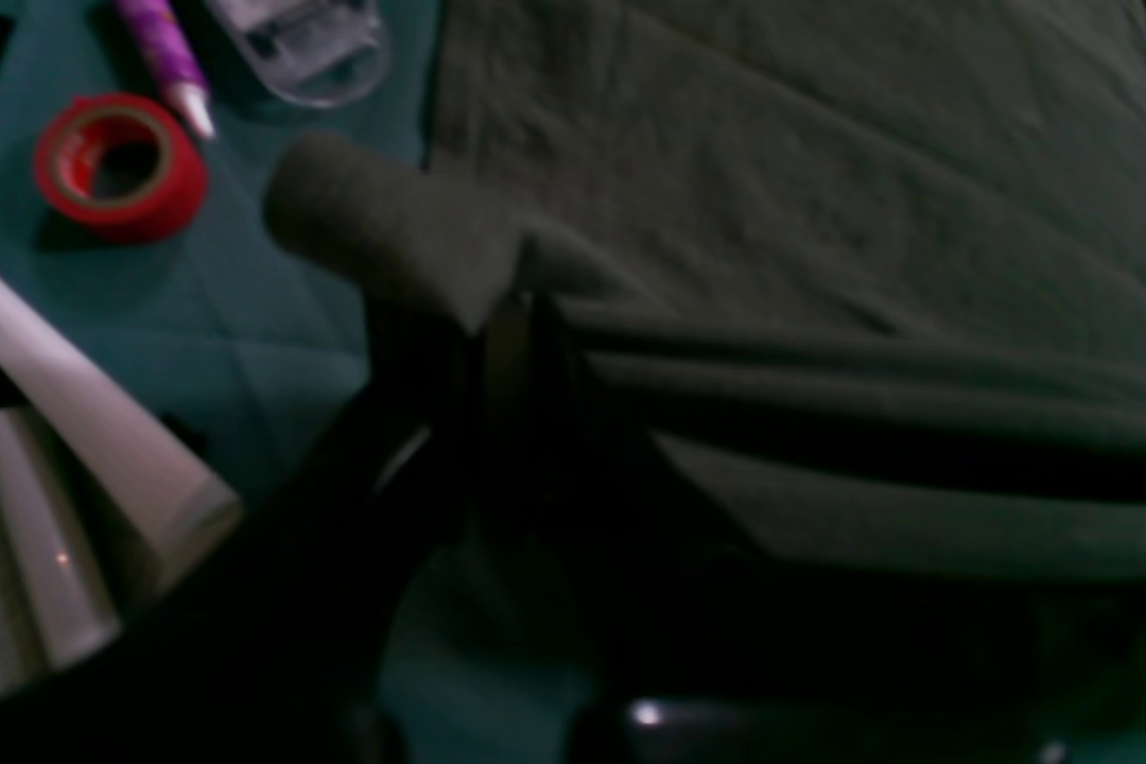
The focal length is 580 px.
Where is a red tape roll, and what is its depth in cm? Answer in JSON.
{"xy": [113, 120], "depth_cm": 18.7}
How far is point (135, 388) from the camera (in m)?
0.18
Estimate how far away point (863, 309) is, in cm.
18.7
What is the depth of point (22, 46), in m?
0.21
